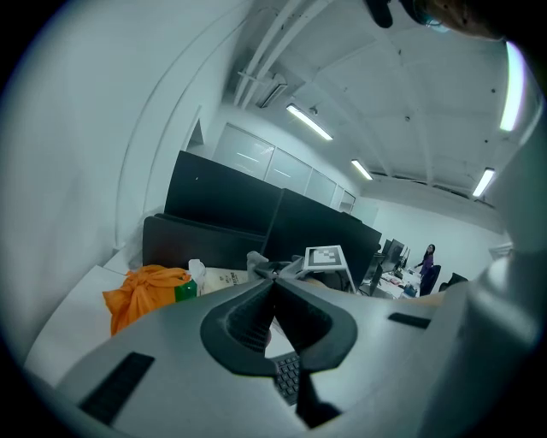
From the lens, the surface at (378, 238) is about 0.485 m away.
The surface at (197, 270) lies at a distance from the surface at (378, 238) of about 0.721 m.
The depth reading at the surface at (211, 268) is 0.383 m.
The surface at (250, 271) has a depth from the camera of 0.287 m.
